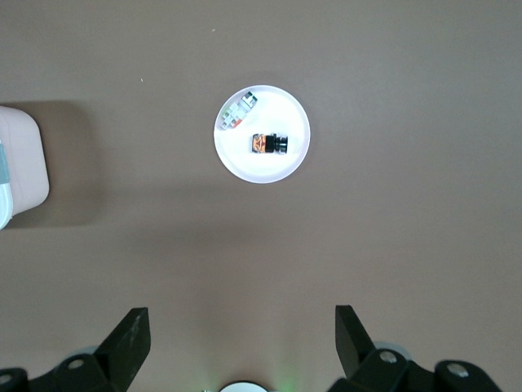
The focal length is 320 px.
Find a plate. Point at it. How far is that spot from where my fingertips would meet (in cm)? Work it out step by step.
Where the fingertips would meet: pixel (242, 312), depth ~ 16.4 cm
Plate: pixel (278, 113), depth ~ 60.9 cm
Ahead = object depth - fingertip depth = 60.9 - 16.4 = 44.5 cm
Right of the fingertips ~ 4.1 cm
Down from the fingertips ~ -22.1 cm
Total distance = sqrt(ahead**2 + right**2 + down**2) = sqrt(44.5**2 + 4.1**2 + (-22.1)**2) = 49.9 cm
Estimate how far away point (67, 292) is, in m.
0.705
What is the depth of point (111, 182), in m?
0.653
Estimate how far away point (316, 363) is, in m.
0.713
